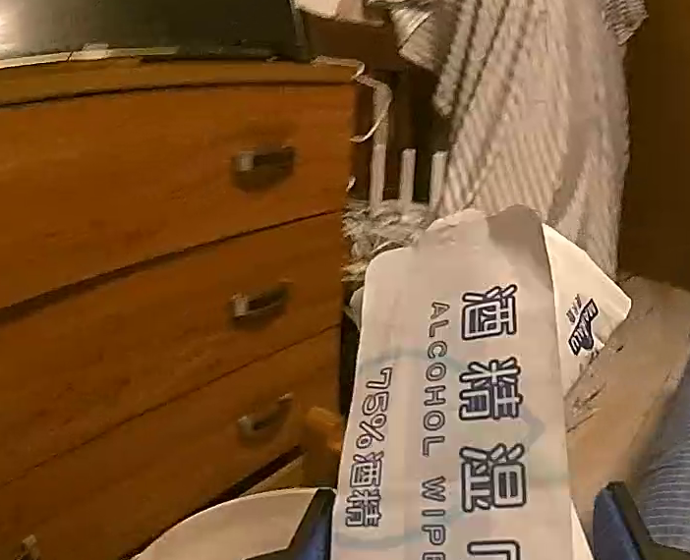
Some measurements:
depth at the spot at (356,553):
8.9 centimetres
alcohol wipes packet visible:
yes
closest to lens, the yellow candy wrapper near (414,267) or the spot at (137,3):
yellow candy wrapper not found
